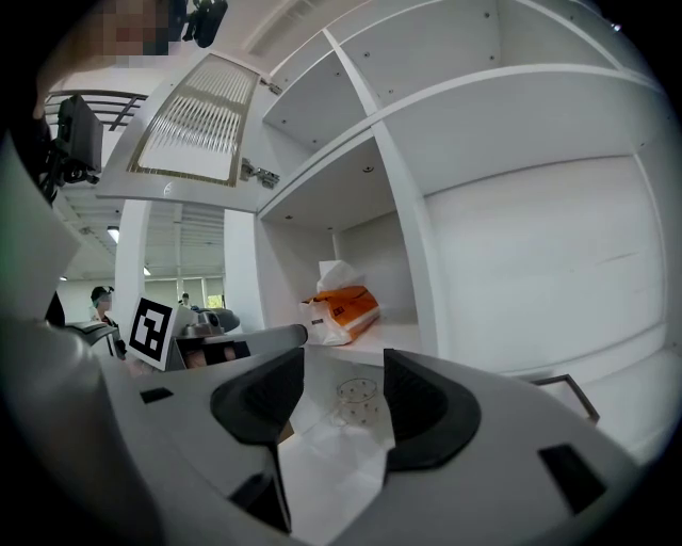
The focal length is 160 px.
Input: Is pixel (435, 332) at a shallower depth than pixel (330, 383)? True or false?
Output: True
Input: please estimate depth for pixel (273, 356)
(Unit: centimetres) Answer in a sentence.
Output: Pixel (273, 356) lies at roughly 7.4 cm from the camera.
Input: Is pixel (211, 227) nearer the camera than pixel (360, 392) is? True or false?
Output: False
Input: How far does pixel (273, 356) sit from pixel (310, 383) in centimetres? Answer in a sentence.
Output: The real-world distance between pixel (310, 383) and pixel (273, 356) is approximately 31.0 cm.
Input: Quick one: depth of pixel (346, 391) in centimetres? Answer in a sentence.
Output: Along the camera's viewing axis, pixel (346, 391) is 31.4 cm out.
